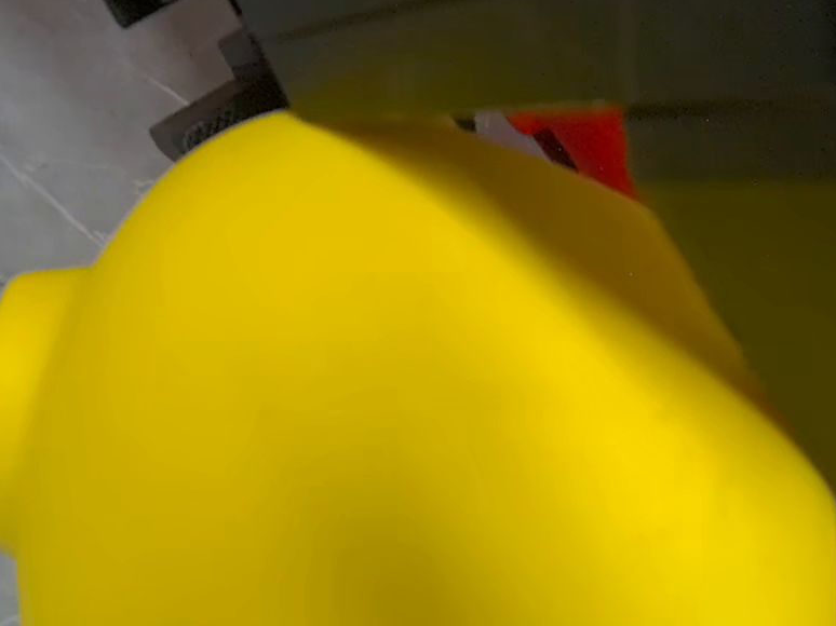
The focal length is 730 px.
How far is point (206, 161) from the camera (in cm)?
8.2
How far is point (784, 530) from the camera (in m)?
0.078
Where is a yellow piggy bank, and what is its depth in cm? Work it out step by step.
Pixel: (447, 466)
Edges: (23, 624), (801, 457)
Span in the image = sqrt((801 - 23)^2 + (624 - 457)^2) = 796 px
Actual span: about 8.7 cm
Depth = focal length * actual span / span in the image = 730 * 8.7 / 796 = 8.0 cm
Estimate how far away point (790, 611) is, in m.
0.077
